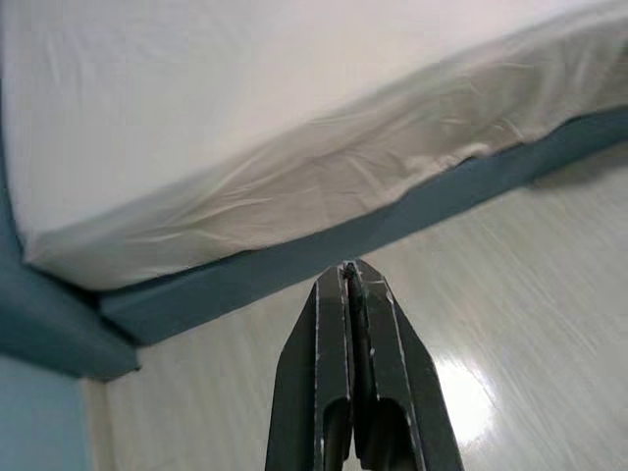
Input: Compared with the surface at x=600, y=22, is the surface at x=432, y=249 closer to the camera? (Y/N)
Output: N
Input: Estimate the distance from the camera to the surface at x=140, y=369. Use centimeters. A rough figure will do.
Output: 85 cm
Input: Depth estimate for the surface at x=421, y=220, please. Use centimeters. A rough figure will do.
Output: 92 cm
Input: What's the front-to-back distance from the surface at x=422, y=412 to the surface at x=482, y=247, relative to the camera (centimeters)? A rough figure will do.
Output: 86 cm
